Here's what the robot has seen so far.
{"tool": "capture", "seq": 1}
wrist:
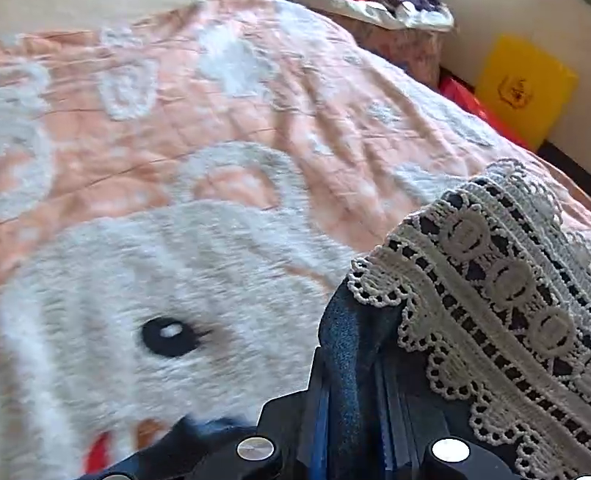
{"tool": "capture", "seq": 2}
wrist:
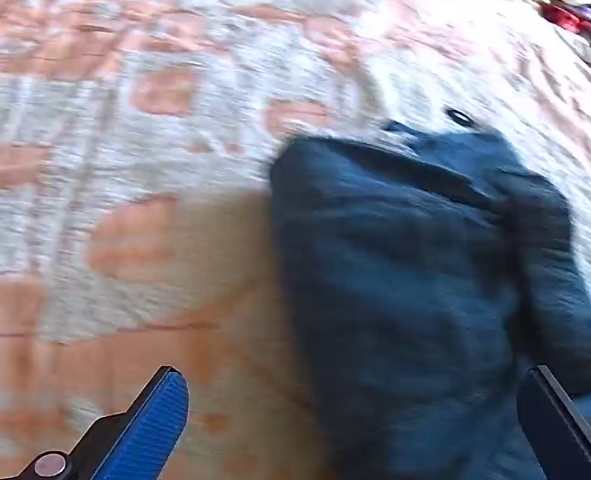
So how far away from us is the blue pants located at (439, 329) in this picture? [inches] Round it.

6 in.

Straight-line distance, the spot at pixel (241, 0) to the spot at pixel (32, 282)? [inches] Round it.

14 in.

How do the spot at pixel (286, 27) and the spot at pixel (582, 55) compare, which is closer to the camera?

The spot at pixel (286, 27).

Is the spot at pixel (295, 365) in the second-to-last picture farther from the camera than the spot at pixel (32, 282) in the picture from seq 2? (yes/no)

Yes.

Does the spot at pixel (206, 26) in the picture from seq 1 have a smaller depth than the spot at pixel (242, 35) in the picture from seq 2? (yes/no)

No.

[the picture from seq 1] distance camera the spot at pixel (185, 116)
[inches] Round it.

14 in.

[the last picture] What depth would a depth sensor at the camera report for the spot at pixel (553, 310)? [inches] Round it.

7 in.

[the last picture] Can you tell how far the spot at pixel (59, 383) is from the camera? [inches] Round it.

6 in.

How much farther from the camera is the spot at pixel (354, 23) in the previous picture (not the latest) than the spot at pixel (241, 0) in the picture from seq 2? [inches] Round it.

35 in.

